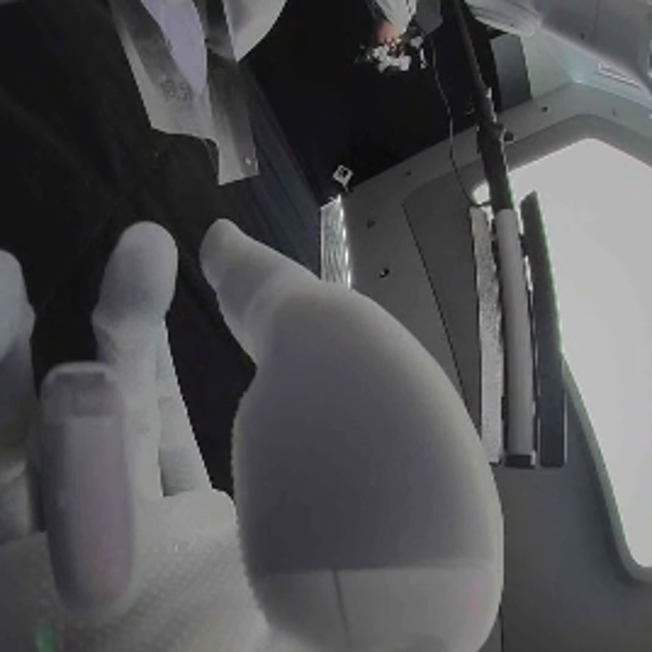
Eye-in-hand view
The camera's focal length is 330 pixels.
the surface at (499,439) further than 30 centimetres from cam
Yes or no? yes
the surface at (361,164) further than 450 centimetres from cam
Yes or no? no
the surface at (346,139) further than 100 centimetres from cam
Yes or no? yes
the surface at (485,346) further than 90 centimetres from cam
Yes or no? no
the surface at (18,212) further than 30 centimetres from cam
Yes or no? yes
the surface at (100,152) further than 50 centimetres from cam
Yes or no? yes
Let me know the depth of the surface at (319,217). I need it in centimetres. Maybe 313.8 centimetres.
